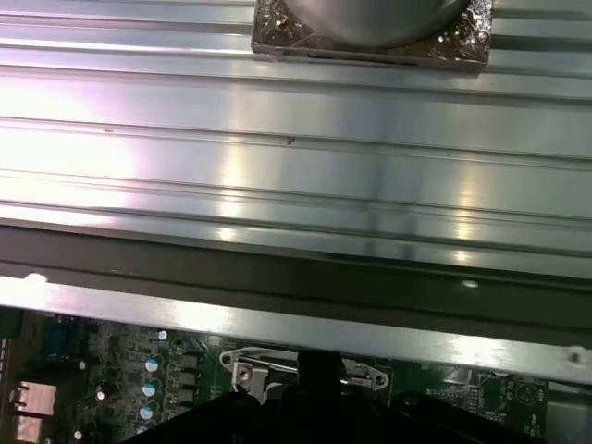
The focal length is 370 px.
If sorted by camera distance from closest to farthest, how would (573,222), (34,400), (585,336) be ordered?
(585,336)
(34,400)
(573,222)

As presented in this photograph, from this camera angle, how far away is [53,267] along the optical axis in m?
0.083

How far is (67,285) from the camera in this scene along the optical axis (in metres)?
0.083

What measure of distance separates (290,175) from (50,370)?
200 millimetres

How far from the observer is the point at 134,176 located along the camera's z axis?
27.6 cm

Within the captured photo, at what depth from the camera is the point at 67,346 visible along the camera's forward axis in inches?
9.32

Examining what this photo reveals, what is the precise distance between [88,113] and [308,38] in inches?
6.91

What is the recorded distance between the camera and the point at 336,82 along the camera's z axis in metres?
0.261

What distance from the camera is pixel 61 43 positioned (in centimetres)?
27.8

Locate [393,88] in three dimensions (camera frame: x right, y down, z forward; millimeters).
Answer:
(70, -98, 258)

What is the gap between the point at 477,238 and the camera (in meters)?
0.252

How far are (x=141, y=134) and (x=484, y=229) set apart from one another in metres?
0.258

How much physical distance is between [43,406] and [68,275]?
18.3 cm

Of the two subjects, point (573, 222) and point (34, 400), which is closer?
point (34, 400)

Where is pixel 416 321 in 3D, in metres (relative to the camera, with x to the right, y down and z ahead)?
(0.025, 0.020, 0.076)

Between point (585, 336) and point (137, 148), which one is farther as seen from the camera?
point (137, 148)

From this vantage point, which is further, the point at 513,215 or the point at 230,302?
the point at 513,215

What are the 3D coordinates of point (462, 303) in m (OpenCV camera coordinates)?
(0.035, 0.016, 0.075)

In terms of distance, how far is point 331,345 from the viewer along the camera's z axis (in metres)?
0.077

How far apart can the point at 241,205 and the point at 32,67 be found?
0.194 metres

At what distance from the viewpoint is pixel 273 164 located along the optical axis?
267 mm

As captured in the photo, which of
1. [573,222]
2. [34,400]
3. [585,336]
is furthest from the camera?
[573,222]

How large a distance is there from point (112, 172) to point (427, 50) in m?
0.244
